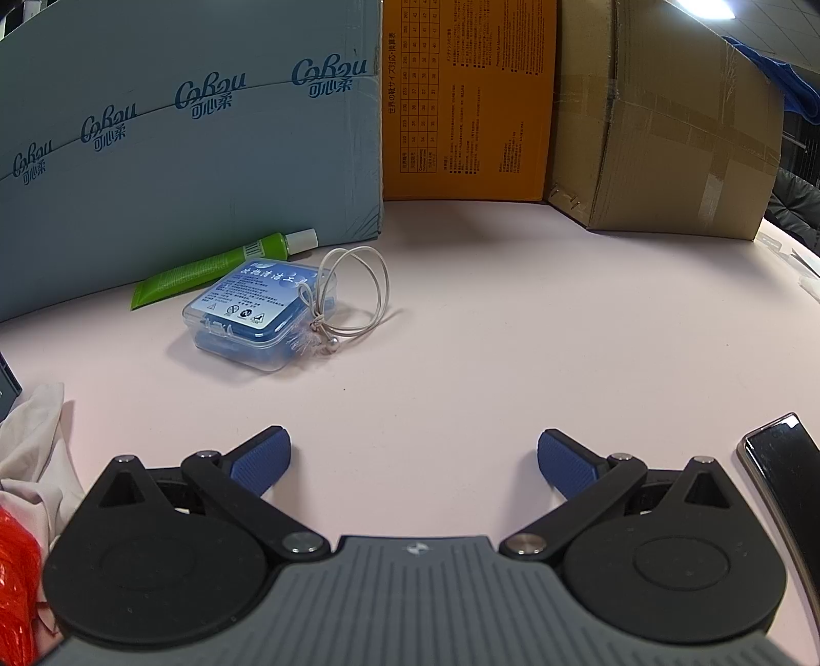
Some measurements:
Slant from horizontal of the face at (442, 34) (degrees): 89 degrees
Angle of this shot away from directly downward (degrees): 53 degrees
